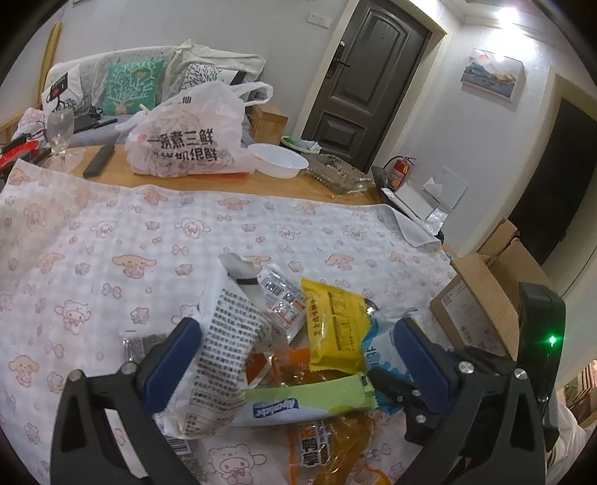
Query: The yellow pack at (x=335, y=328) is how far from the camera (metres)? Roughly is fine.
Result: 0.19 m.
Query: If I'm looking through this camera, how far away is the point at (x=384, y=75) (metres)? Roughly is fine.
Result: 1.56 m.
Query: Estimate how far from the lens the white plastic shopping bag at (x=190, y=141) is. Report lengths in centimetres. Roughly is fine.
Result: 29 cm.
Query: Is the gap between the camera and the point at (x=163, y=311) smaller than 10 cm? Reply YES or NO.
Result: NO.
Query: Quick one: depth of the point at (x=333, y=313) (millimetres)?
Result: 207 mm.
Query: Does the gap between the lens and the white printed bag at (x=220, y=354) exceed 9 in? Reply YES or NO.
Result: NO.
